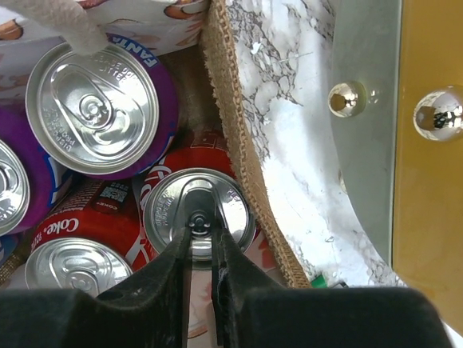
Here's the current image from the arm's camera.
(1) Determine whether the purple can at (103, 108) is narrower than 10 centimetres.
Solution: Yes.
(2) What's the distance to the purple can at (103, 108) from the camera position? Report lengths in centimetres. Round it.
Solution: 13 centimetres.
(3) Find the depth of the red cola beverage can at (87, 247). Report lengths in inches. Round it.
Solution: 6 inches.
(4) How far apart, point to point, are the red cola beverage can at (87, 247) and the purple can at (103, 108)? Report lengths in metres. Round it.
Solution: 0.06 metres.
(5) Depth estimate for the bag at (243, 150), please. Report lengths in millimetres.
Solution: 129 millimetres.
